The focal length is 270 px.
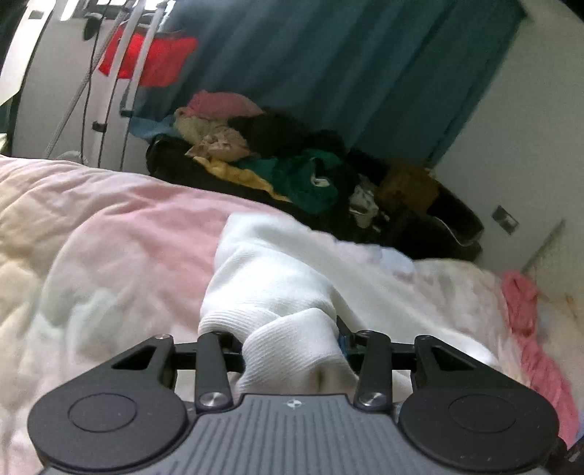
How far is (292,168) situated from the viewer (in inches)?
39.38

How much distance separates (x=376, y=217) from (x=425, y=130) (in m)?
0.728

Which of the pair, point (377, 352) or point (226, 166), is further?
point (226, 166)

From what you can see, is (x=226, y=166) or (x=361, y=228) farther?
(x=361, y=228)

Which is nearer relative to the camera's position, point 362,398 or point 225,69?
point 362,398

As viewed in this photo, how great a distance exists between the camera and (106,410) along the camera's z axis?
46 mm

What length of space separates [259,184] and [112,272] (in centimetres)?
76.0

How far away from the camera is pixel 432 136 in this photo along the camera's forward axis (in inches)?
56.48

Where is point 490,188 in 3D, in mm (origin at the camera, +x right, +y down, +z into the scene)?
(1151, -383, 1280)

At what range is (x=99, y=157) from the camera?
690 mm

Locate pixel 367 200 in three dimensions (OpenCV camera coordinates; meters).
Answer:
(0.335, -0.243, 1.222)

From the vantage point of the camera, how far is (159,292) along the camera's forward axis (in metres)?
0.213

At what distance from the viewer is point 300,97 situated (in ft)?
3.752

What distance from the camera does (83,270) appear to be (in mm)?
185

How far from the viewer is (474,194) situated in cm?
137.3

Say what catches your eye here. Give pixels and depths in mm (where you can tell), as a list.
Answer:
- white ribbed garment [277,278]
- red cloth [153,62]: 645 mm
- pink garment [526,311]: 537 mm

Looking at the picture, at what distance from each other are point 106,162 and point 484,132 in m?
2.033

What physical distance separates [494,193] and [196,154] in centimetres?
155.3
